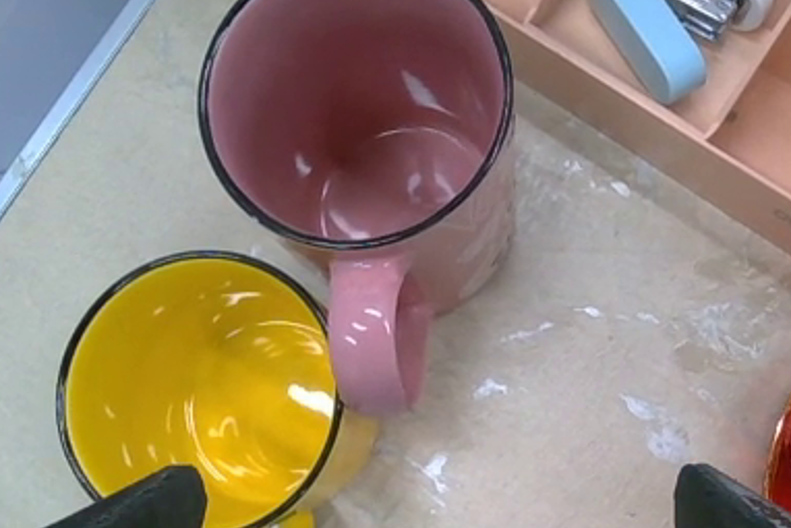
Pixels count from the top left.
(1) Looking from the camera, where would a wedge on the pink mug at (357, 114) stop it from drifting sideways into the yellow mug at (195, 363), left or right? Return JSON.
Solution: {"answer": "left"}
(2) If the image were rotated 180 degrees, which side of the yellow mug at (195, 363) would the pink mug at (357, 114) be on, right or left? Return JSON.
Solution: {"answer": "left"}
